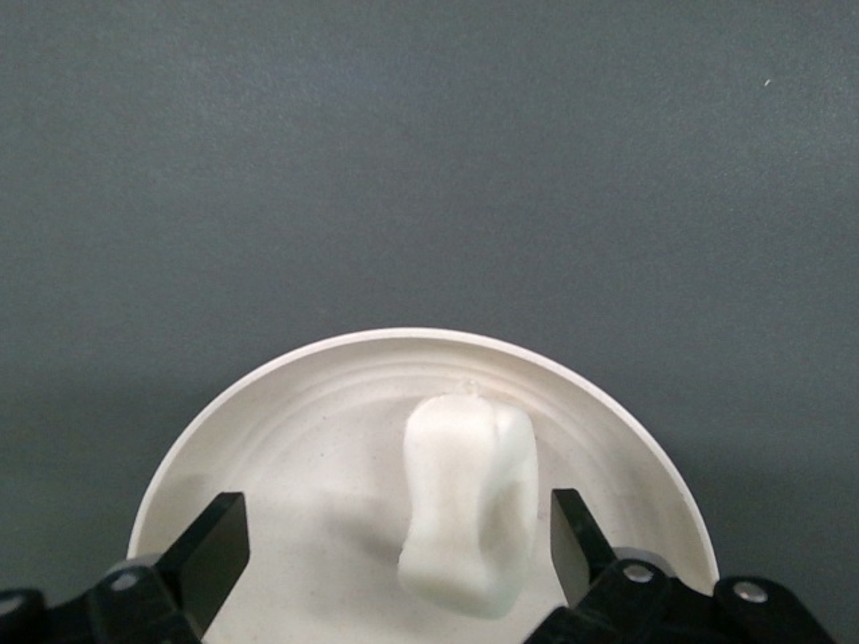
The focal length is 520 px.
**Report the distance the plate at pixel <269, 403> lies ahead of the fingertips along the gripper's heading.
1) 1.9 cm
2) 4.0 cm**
1) 1.9 cm

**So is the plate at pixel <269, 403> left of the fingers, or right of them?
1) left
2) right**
1) left

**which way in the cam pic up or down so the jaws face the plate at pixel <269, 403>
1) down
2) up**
2) up

